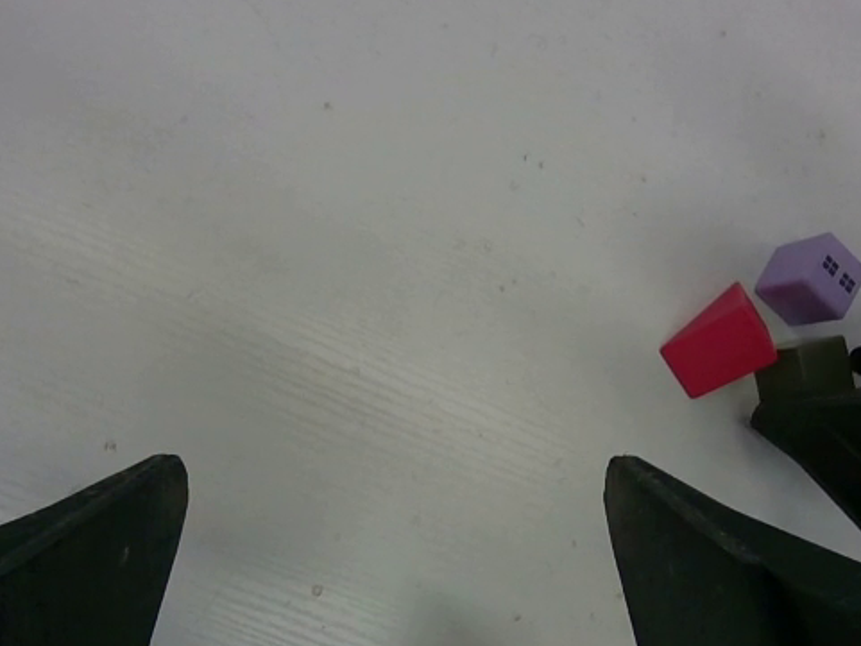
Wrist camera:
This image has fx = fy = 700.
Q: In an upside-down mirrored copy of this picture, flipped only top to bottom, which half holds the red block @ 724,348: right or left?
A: right
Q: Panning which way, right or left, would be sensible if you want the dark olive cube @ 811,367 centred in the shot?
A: right
